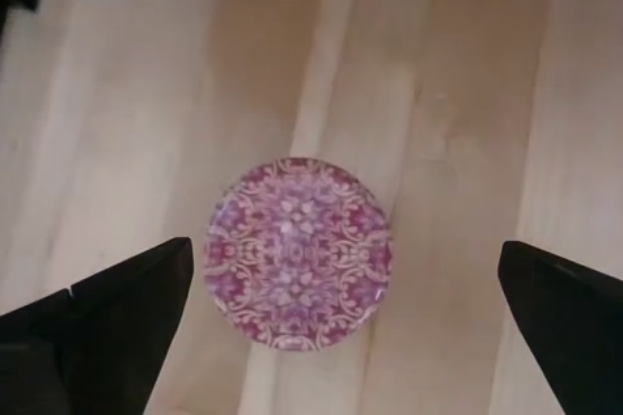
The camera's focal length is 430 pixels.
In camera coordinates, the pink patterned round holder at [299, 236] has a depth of 14 centimetres.
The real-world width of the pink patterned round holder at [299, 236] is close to 6 centimetres.
